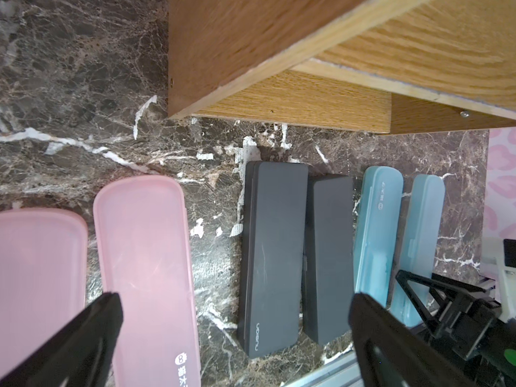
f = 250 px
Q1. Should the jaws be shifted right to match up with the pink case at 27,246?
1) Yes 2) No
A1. 2

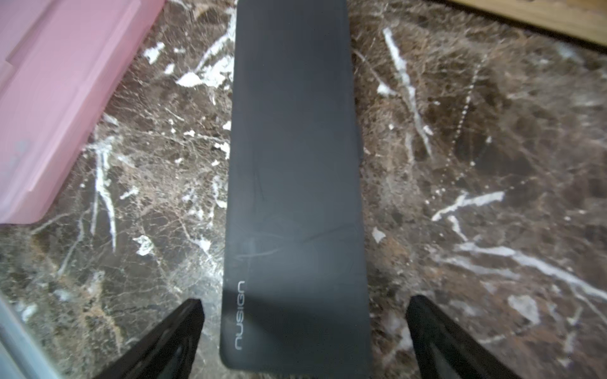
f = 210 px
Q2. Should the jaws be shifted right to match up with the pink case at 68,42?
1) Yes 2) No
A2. 2

